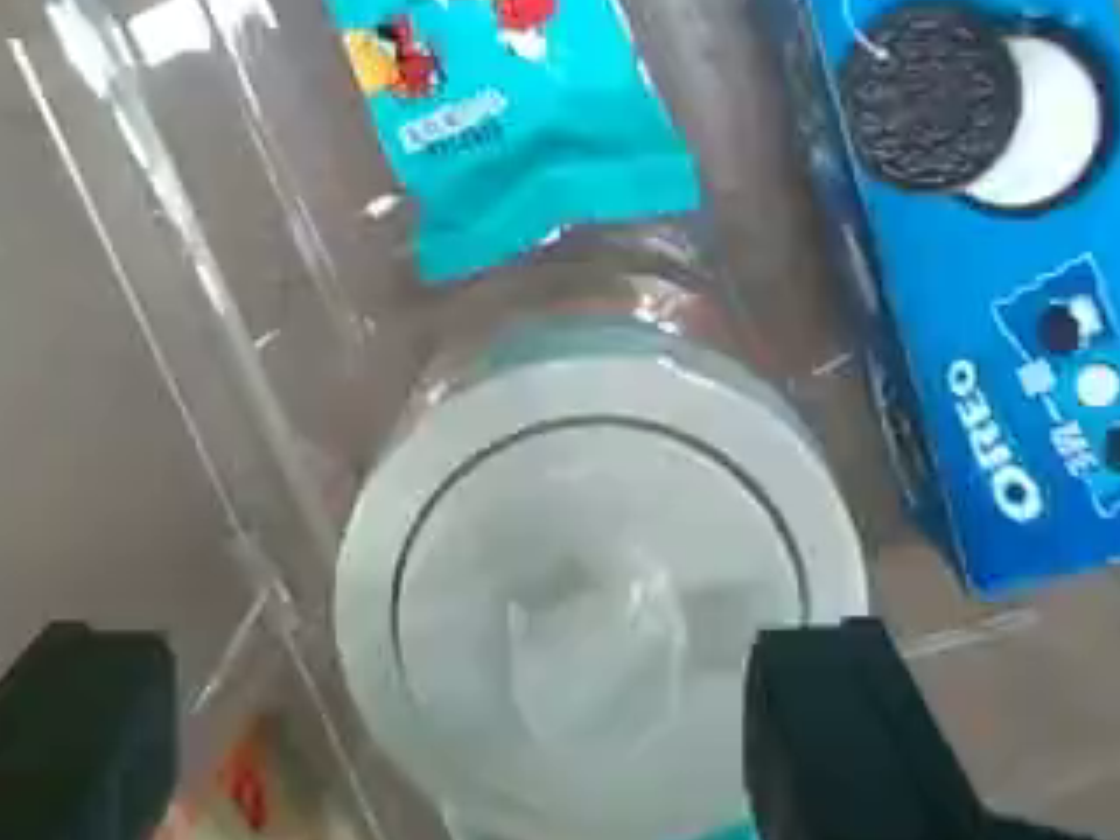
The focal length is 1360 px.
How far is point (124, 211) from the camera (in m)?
0.364
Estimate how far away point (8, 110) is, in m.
0.360
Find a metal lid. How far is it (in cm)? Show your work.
Position in the image: (600, 575)
Edge pixels: (457, 815), (724, 359)
Size in the image = sqrt((724 - 457)^2 + (815 - 359)^2) = 528 px
True size ≈ 8.1 cm
Depth = focal length * true size / size in the image = 1360 * 8.1 / 528 = 20.9 cm
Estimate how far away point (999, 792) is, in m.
0.385
